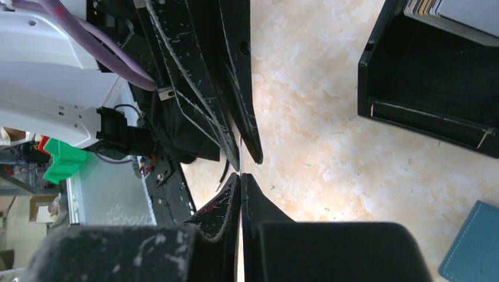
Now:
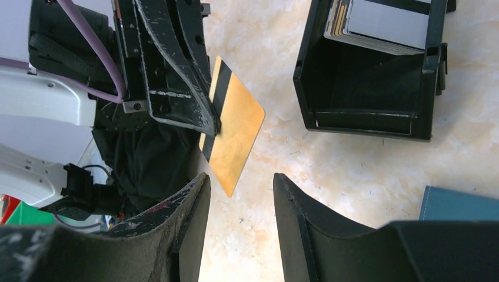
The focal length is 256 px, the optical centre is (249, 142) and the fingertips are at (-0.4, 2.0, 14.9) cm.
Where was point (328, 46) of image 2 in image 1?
[404, 23]
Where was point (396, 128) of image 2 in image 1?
[463, 136]
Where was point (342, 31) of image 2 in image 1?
[429, 11]
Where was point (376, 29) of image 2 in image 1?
[475, 14]
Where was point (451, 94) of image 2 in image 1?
out of view
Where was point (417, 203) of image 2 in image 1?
[461, 213]
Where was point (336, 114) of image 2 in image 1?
[397, 108]
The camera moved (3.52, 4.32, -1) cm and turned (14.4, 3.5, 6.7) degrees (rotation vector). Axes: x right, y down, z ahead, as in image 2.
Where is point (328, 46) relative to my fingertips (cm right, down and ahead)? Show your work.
Match in image 1: (404, 23)
Lens distortion: small
Corrected for the turn = (404, 23) rotated by (-14.4, -3.5, -6.7) degrees = (362, 83)
Parallax in y = 83 − 46 = 37 px
Pixels from centre = 83 − 142 = -59 px
Depth = (focal length × move down − pixels from centre × move ahead) ÷ parallax = (256 × 4.32 − (-59) × (-1)) ÷ 37 = (1105.92 − 59) ÷ 37 = 1046.92 ÷ 37 = 28.3 cm
Right of the camera ≈ 8.8 cm
Down from the camera ≈ -10.8 cm
Offset = (right, down, depth) − fingertips = (8.8, -10.8, 28.3) − (-0.4, 2.0, 14.9) = (9.2, -12.8, 13.4) cm
Is that point where the fingertips would close? no
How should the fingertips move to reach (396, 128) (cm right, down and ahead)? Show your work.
Match in image 1: (463, 136)
Lens distortion: small
Corrected for the turn = (463, 136) rotated by (-14.4, -3.5, -6.7) degrees = (442, 176)
Parallax in y = 176 − 128 = 48 px
Pixels from centre = 176 − 142 = 34 px
Depth = (focal length × move down − pixels from centre × move ahead) ÷ parallax = (256 × 4.32 − 34 × (-1)) ÷ 48 = (1105.92 − (-34)) ÷ 48 = 1139.92 ÷ 48 = 23.7 cm
Right of the camera ≈ 13.8 cm
Down from the camera ≈ -1.3 cm
Offset = (right, down, depth) − fingertips = (13.8, -1.3, 23.7) − (-0.4, 2.0, 14.9) = (14.2, -3.3, 8.8) cm
Is that point where the fingertips would close? no
